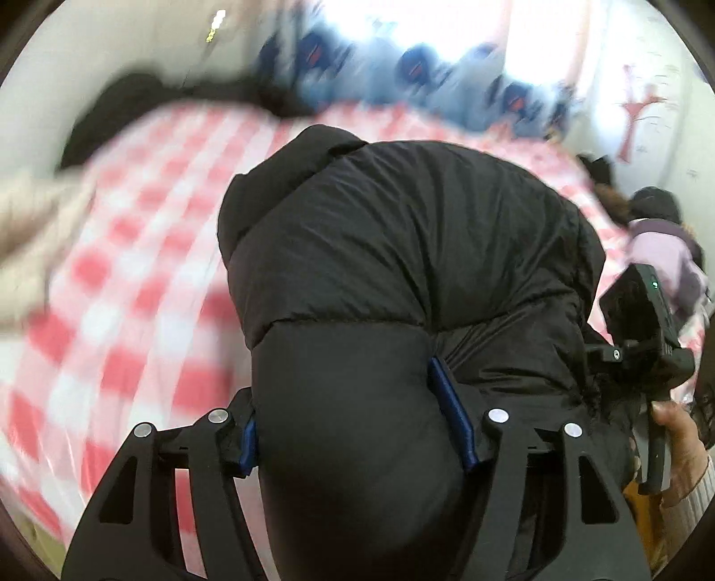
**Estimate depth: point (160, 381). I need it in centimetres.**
Roughly 23.3 centimetres.

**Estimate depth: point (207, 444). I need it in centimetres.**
Roughly 6.1 centimetres.

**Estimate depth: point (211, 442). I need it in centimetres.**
Roughly 6.3 centimetres.

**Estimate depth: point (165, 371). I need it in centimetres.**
Roughly 24.3 centimetres.

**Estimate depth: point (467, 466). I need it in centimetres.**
Roughly 6.1 centimetres.

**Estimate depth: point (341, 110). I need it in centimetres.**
Roughly 89.7 centimetres.

